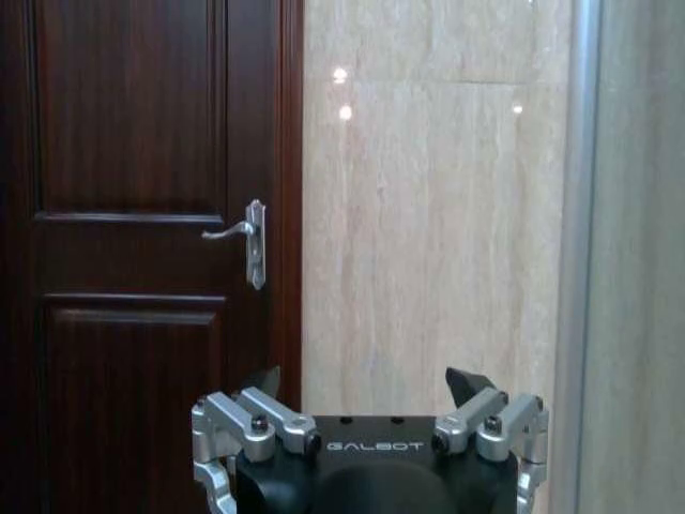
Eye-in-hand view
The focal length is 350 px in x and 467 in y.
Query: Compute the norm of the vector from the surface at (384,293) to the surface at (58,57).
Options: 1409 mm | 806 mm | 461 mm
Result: 806 mm
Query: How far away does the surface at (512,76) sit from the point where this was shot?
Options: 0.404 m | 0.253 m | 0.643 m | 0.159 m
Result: 0.643 m
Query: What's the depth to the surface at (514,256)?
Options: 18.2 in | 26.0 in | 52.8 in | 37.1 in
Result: 26.0 in
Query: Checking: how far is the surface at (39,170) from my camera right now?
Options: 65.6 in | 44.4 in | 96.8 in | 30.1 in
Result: 30.1 in
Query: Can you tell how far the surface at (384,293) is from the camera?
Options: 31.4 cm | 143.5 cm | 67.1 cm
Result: 67.1 cm
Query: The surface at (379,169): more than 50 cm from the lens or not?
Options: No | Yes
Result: Yes
